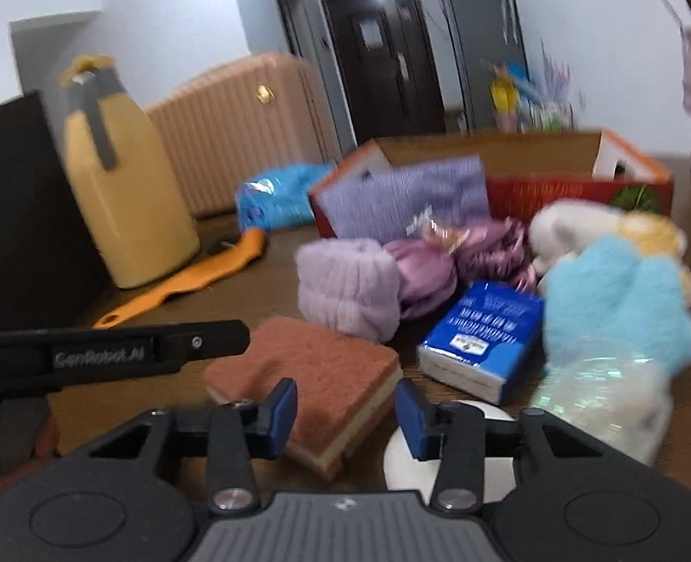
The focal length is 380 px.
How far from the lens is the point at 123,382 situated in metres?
0.276

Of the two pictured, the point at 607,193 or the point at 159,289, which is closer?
the point at 607,193

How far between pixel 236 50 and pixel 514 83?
6.494ft

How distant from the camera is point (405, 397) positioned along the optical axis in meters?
0.111

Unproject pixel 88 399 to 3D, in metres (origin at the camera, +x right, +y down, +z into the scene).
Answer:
(-0.223, 0.100, 0.264)

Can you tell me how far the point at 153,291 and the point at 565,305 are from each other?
0.427 meters

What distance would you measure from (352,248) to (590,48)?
172.8cm

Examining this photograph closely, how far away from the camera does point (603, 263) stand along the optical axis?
0.159m

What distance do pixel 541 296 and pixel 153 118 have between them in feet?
2.033

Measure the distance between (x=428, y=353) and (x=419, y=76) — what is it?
4.753m

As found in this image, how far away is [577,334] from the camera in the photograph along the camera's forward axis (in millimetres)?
155

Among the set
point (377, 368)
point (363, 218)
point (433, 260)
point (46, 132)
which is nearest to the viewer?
point (377, 368)

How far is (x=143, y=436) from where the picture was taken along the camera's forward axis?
0.077 metres

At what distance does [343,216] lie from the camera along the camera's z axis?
30.0 cm

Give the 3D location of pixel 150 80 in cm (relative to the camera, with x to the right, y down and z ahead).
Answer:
(-163.7, -170.7, 258.3)

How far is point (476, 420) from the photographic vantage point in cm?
8.6

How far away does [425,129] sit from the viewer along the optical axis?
175.08 inches

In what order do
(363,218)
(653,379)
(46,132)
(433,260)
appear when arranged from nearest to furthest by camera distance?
(653,379) < (433,260) < (363,218) < (46,132)

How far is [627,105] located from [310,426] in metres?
1.515

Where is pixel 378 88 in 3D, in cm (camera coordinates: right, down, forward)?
(40.3, -240.5, 432.2)

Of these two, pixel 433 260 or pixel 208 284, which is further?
pixel 208 284

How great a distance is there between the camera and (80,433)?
0.229 m
